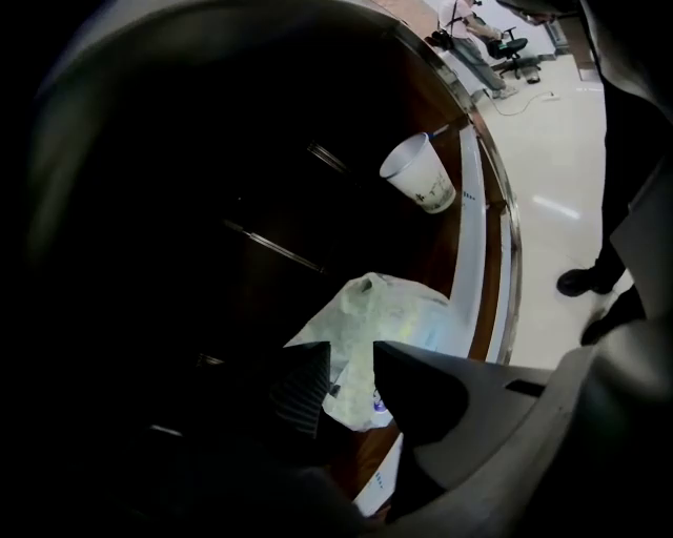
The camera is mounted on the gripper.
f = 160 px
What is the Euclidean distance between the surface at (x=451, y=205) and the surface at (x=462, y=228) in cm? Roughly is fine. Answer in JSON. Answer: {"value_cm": 4}
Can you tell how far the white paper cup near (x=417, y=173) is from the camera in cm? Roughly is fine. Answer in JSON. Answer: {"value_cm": 14}
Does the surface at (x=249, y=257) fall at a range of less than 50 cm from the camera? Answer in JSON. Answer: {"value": true}
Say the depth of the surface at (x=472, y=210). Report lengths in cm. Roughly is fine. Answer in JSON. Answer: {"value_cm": 14}
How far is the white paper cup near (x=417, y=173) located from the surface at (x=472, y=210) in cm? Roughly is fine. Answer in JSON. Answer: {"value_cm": 8}
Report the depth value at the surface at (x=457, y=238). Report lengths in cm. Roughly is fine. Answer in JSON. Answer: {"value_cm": 15}
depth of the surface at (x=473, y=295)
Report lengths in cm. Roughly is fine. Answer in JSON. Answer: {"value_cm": 11}
